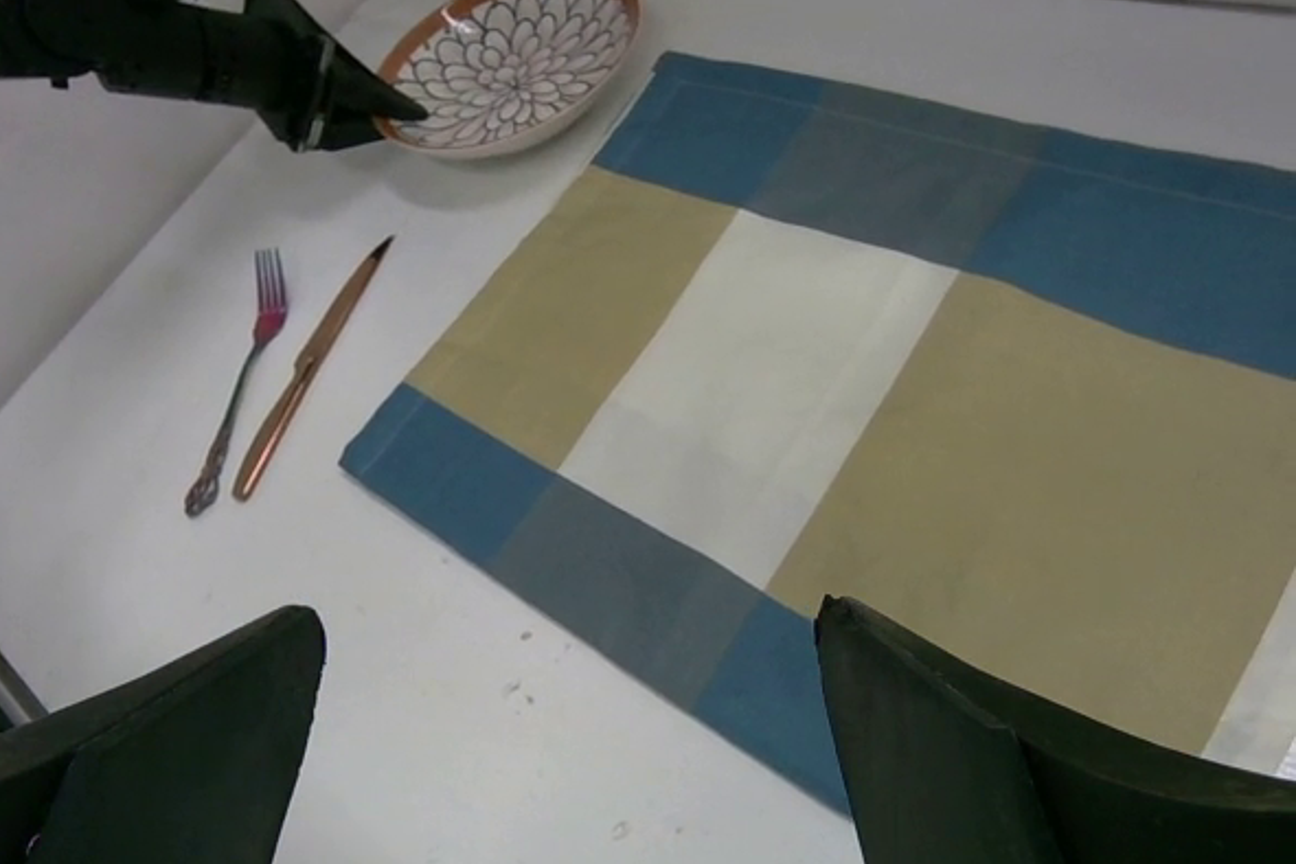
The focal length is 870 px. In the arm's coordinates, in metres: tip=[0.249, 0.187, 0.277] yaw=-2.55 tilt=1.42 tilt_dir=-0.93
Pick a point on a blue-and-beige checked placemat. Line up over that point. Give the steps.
Blue-and-beige checked placemat: at (948, 367)
Where the gripper would land: (791, 854)
Gap right in the picture ≈ 0.105 m
Gap up in the picture ≈ 0.212 m
Picture right, in the arm's axes = (cos(yaw), sin(yaw)) = (cos(-2.55), sin(-2.55)) = (-0.830, -0.558)
Picture up, in the arm's axes = (-sin(yaw), cos(yaw)) = (0.558, -0.830)
Move = gap right · picture right + gap up · picture up = 0.105 · (-0.830, -0.558) + 0.212 · (0.558, -0.830) = (0.031, -0.235) m
Target = tip + move = (0.249, 0.187) + (0.031, -0.235) = (0.280, -0.048) m
Distance to move = √(0.031² + (-0.235)²) = 0.237 m
Lined up to begin with (within 0.02 m)? 0.237 ≥ 0.02, so no
